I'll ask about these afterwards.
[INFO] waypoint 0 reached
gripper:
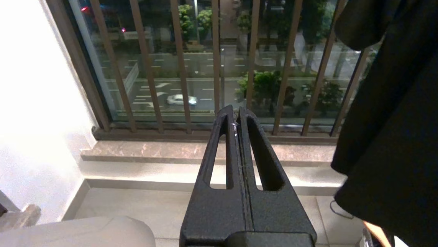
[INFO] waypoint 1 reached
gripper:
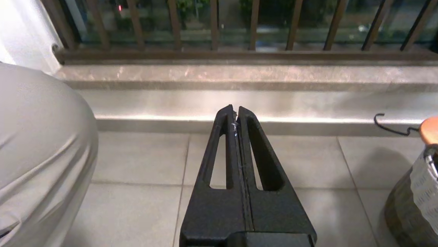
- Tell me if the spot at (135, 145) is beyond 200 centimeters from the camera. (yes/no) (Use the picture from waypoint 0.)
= no
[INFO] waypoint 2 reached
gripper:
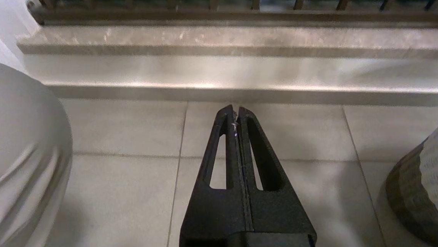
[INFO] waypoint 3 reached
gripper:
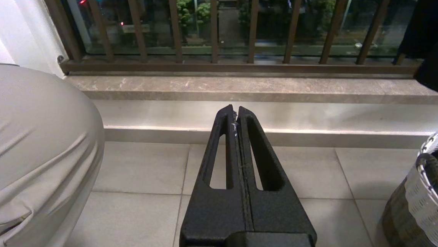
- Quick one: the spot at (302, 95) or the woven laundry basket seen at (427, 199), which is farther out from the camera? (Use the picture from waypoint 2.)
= spot at (302, 95)
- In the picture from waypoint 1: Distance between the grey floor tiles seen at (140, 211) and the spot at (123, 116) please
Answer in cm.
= 38.2
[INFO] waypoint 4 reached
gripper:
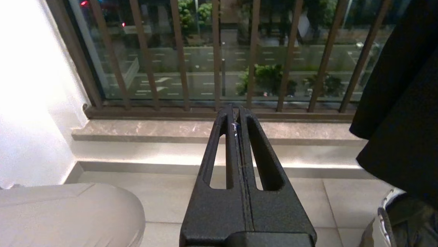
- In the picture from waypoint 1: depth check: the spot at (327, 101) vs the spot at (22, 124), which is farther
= spot at (327, 101)
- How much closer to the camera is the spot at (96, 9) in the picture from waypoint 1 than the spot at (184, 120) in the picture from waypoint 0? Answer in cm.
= 33.2
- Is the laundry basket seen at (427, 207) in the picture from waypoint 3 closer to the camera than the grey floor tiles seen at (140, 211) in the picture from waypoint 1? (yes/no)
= yes
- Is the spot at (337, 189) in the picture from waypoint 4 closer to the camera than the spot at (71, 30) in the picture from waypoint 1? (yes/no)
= no
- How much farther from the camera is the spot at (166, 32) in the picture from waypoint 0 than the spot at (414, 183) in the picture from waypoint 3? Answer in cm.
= 25.4
